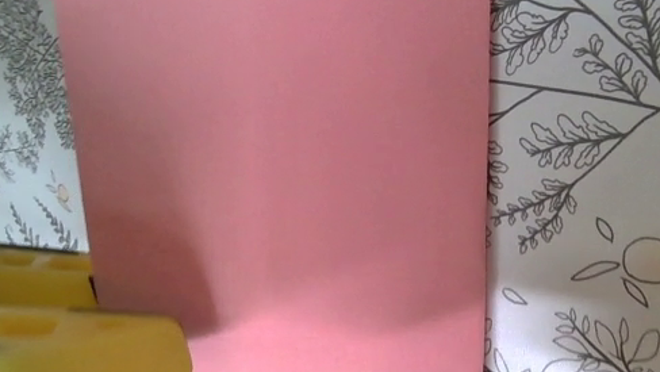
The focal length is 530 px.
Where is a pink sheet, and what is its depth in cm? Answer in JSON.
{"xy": [277, 92], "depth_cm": 11.0}
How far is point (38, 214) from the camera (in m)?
0.235
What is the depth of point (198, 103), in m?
0.114
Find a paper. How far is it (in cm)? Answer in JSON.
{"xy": [652, 321], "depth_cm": 9.8}
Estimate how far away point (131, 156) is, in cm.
11.9
